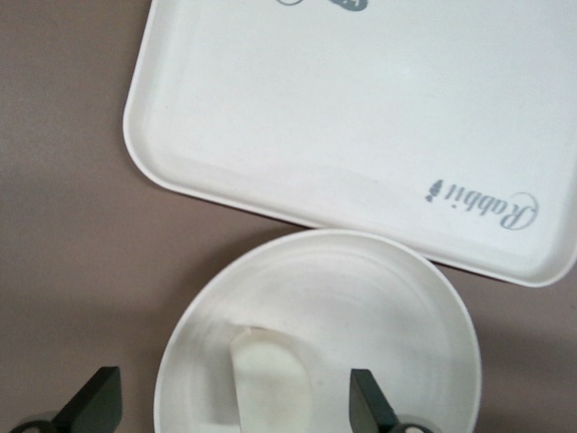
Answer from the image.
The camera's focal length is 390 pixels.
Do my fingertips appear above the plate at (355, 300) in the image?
No.
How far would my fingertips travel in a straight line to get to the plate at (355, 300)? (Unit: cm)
10.9 cm.
